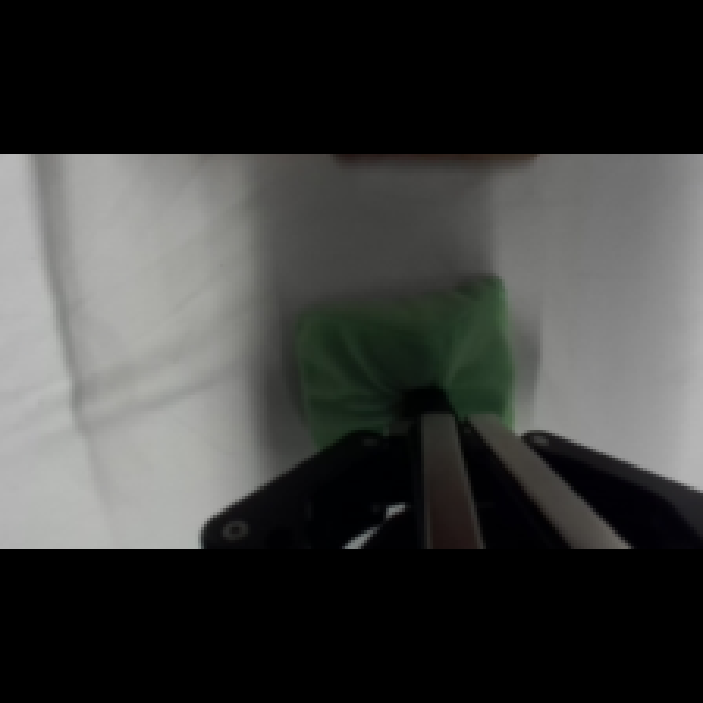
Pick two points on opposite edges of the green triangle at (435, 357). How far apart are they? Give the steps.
Real size ≈ 9.6 cm
Edge pixels: (301, 374), (510, 349)
Apparent size = √((510 − 301)² + (374 − 349)²) = 210 px
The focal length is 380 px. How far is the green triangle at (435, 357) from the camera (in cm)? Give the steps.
Distance = focal length × real size ÷ apparent size = 380 × 9.6 ÷ 210 = 17.4 cm
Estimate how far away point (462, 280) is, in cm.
17.6
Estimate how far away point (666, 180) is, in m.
0.17
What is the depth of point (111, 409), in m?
0.18
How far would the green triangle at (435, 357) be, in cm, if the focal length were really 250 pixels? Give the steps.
Distance = focal length × real size ÷ apparent size = 250 × 9.6 ÷ 210 = 11.4 cm
